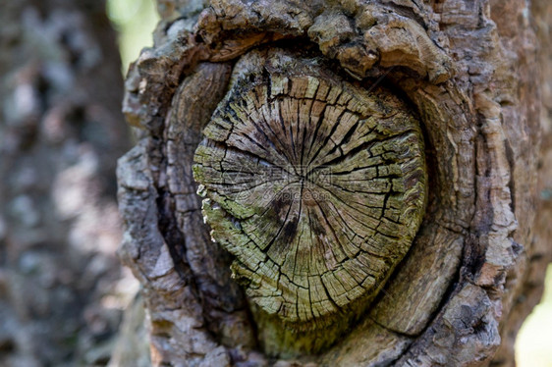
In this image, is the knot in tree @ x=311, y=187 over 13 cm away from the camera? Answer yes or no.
Yes.
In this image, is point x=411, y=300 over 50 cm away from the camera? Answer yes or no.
No.
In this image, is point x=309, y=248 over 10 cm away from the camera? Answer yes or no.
Yes.
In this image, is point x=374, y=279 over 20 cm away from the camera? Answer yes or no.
Yes.
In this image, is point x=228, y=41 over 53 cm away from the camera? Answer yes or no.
No.
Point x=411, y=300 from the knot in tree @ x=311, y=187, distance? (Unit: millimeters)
70
